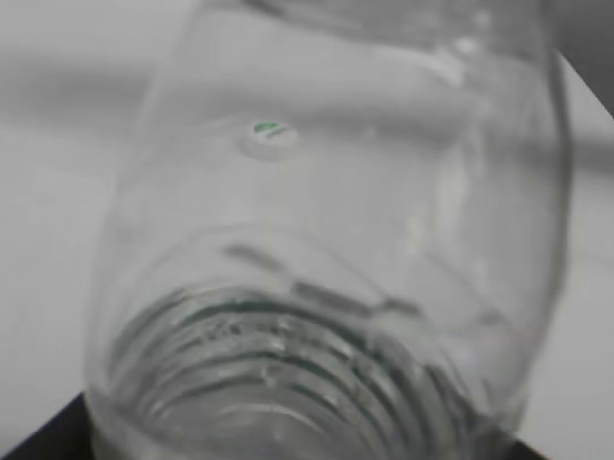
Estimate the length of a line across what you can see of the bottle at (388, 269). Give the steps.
Actual span ≈ 23.3 cm
Edges: (97, 269), (562, 269)
Span in the image = 562 - 97 = 465 px
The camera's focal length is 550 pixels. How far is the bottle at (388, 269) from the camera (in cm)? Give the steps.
Depth = focal length * actual span / span in the image = 550 * 23.3 / 465 = 27.6 cm
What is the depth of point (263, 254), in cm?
26.9
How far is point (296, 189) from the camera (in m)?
0.31
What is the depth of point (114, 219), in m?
0.28
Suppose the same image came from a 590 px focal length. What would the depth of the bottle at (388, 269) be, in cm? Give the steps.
Depth = focal length * actual span / span in the image = 590 * 23.3 / 465 = 29.6 cm
